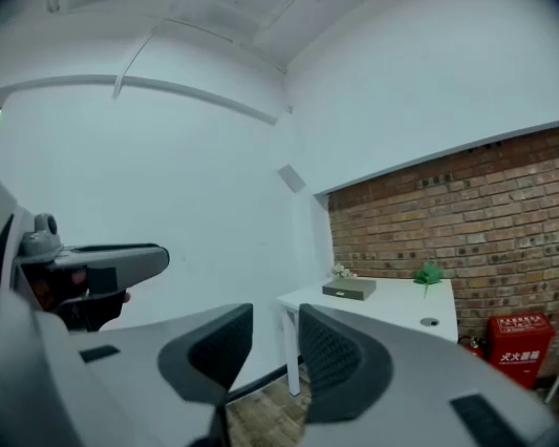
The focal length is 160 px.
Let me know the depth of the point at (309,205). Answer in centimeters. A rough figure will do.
Its depth is about 120 cm.

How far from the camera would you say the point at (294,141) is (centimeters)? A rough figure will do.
124 cm or so.

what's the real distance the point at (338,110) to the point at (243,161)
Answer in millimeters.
Somewhere around 813 mm.

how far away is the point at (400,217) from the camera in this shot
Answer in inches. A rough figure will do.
I'd estimate 34 in.

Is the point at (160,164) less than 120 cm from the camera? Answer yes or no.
Yes.

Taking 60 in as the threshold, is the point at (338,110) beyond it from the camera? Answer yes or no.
No.

